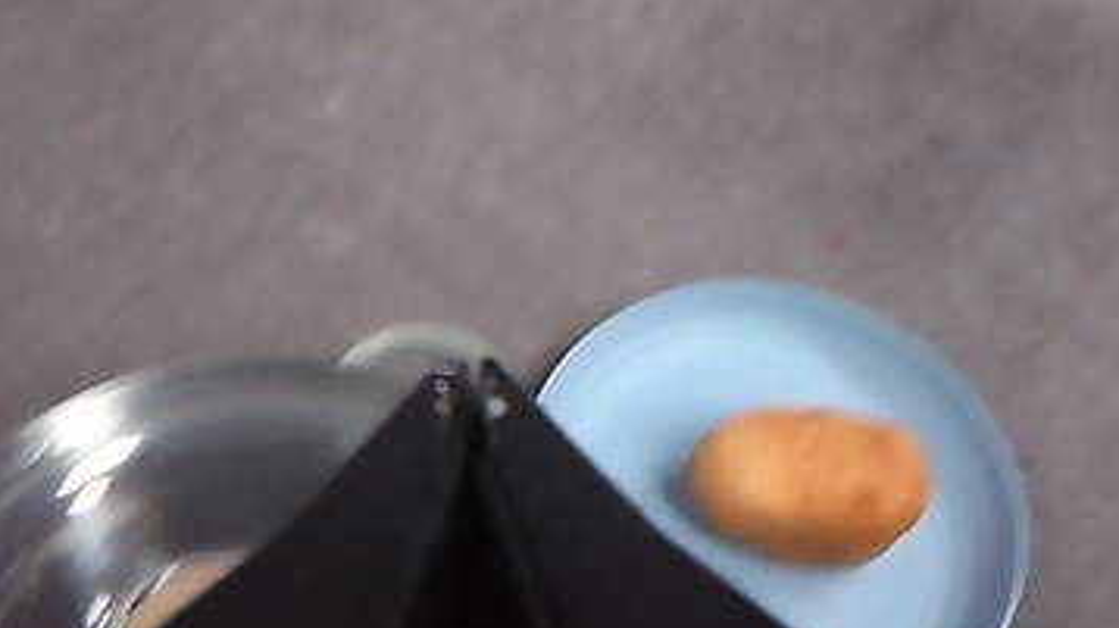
How wide do my fingers need to spread to hold the potato? (Unit: cm) No need to be exact.
6 centimeters
What depth does the camera see the plate at? (Unit: cm) No need to be exact.
55 centimeters or so.
Please estimate how far the plate seen at (x=948, y=592) lies from the potato seen at (x=807, y=485). (Unit: cm) No need to be exact.
Around 7 centimeters, point to point.
Give the depth of the potato relative to the camera. (Unit: cm) No need to be exact.
Its depth is about 54 centimeters.
